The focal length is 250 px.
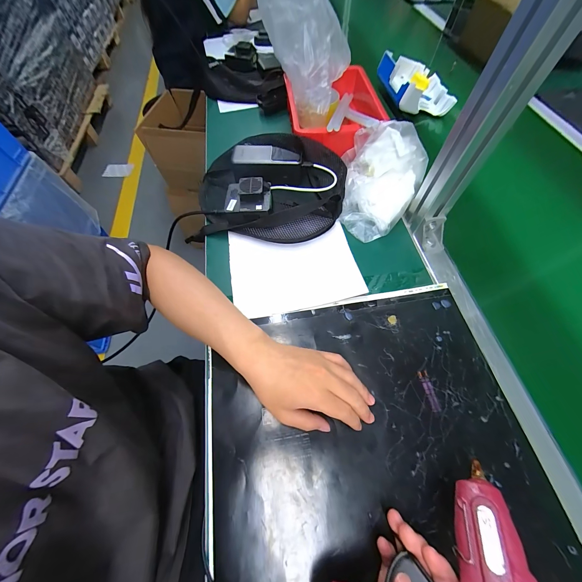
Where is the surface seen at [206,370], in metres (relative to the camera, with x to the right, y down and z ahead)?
(-0.111, 0.104, 0.329)

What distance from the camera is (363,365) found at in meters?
0.33

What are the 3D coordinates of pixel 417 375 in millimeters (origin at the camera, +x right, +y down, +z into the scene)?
(161, 108, 320)

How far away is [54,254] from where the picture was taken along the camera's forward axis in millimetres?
235

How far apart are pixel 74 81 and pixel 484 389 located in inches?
106.75

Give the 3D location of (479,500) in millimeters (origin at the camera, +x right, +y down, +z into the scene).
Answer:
(165, 183, 219)

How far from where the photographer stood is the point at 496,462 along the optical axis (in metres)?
0.28

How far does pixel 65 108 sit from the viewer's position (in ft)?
5.40

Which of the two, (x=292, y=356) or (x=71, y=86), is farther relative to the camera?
(x=71, y=86)

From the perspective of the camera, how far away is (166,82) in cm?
115.7

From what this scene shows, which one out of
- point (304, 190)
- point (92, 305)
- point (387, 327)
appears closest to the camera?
point (92, 305)

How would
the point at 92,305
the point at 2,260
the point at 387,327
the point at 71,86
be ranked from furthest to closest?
the point at 71,86, the point at 387,327, the point at 92,305, the point at 2,260

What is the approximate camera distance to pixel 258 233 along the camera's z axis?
1.474 feet

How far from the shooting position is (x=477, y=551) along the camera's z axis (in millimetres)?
195

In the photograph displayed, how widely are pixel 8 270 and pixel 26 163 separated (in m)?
0.97

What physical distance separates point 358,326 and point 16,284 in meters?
0.35

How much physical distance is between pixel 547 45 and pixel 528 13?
0.03 m

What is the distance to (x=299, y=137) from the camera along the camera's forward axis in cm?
46.1

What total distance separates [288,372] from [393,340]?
16.4cm

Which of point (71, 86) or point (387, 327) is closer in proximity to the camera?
point (387, 327)

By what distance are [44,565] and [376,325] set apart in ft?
1.27

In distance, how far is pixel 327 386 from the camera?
0.27 metres

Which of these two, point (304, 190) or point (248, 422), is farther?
point (304, 190)
